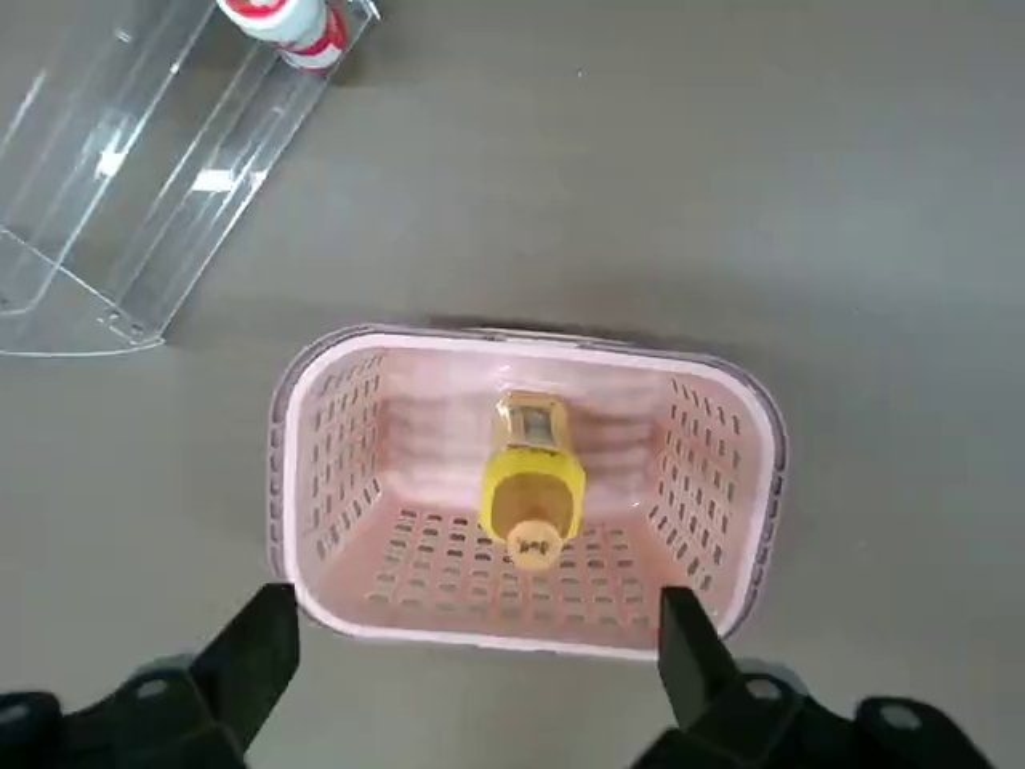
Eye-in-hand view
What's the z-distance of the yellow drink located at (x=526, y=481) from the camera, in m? 0.351 m
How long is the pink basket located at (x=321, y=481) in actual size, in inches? 11.8 in
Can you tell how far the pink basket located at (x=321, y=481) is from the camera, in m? 0.408 m
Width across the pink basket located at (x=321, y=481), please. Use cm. 20.1 cm
